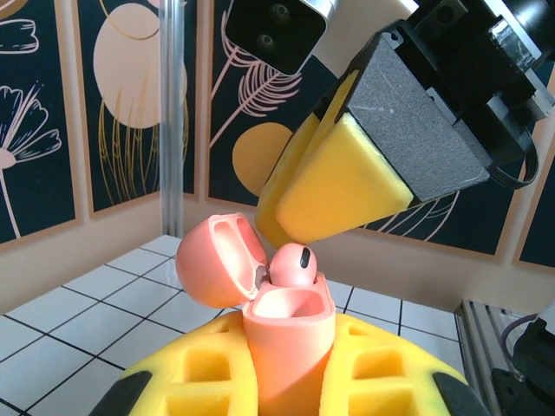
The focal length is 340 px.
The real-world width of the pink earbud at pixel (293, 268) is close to 1.4 cm.
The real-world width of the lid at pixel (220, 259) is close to 2.0 cm.
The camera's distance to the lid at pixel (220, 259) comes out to 7.1 cm.
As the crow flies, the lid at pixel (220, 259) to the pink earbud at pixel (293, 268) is 2.9 cm.
